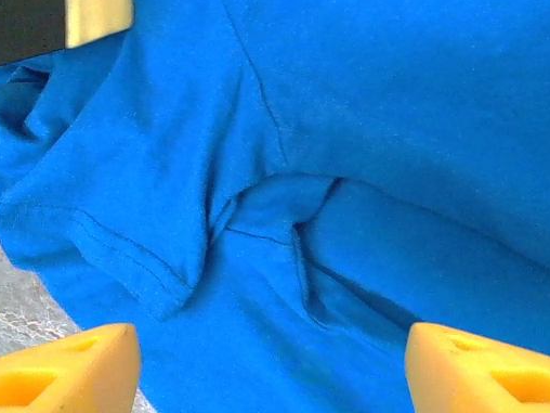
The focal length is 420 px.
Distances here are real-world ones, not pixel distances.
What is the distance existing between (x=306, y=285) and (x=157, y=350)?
0.082m

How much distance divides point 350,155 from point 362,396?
0.290 ft

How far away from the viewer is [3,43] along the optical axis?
14.8cm

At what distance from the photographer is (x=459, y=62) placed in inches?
5.50

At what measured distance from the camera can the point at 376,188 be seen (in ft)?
0.511

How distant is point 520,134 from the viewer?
0.135m

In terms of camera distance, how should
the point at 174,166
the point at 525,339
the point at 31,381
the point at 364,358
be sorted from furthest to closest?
the point at 174,166 → the point at 364,358 → the point at 525,339 → the point at 31,381

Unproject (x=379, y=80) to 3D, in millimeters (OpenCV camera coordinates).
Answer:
(37, -45, 148)

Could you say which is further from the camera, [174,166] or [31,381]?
[174,166]

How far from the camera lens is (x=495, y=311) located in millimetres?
137

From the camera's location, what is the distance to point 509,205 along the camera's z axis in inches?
5.29

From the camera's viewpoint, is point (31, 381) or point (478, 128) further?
point (478, 128)

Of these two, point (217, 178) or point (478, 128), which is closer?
point (478, 128)

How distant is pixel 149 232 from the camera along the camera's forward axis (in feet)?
0.605

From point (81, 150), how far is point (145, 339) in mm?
91

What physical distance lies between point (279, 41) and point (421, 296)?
10.7 centimetres

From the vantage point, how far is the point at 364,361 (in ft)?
0.513

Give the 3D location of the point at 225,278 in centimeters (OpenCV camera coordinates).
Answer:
(-2.0, 2.9, 17.5)

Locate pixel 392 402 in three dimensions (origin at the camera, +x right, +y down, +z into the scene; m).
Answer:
(0.042, 0.069, 0.154)

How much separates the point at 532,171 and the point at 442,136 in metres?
0.029

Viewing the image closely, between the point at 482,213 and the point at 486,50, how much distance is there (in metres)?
0.053

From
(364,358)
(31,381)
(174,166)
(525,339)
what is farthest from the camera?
(174,166)

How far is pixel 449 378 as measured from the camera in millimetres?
75
